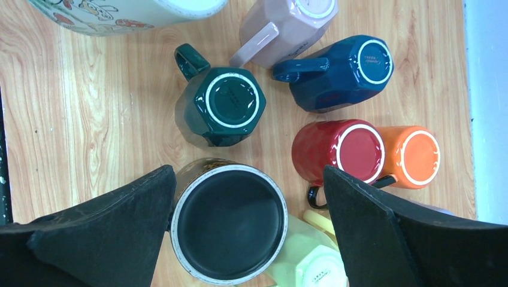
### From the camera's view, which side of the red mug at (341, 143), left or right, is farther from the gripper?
right

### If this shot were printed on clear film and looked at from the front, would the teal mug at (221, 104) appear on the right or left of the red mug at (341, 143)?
left

